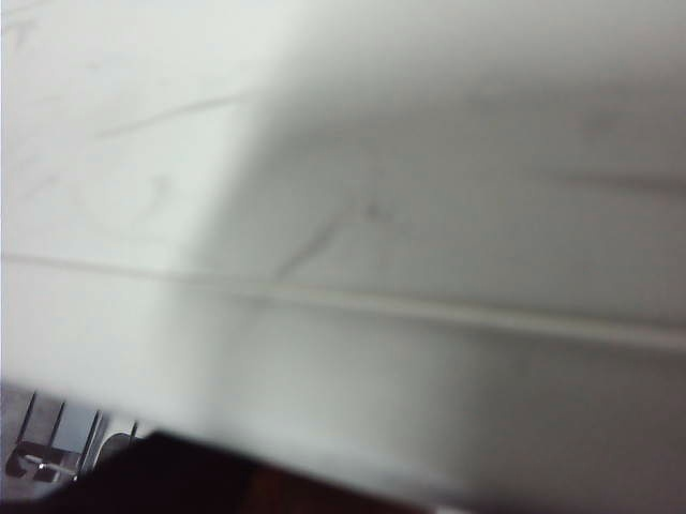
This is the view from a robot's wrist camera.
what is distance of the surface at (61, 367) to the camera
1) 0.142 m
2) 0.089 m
1)
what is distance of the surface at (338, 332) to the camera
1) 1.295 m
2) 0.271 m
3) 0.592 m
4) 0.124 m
4)
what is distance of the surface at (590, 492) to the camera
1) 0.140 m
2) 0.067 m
2)
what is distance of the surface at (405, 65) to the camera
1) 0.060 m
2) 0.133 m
2)
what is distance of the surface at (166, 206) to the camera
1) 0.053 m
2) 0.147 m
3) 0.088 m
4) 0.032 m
2)
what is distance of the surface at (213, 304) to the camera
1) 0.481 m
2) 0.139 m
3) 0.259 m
2)
